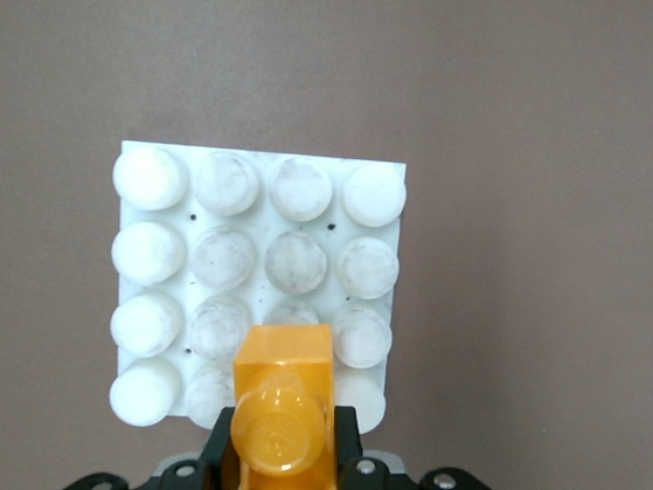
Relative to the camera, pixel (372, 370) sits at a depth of 21.4 cm.
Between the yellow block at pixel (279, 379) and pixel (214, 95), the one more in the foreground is the yellow block at pixel (279, 379).
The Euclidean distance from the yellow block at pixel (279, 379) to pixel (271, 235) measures 8.7 cm.
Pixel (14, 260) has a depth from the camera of 20.5 cm.
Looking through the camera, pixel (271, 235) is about 20.4 cm away.
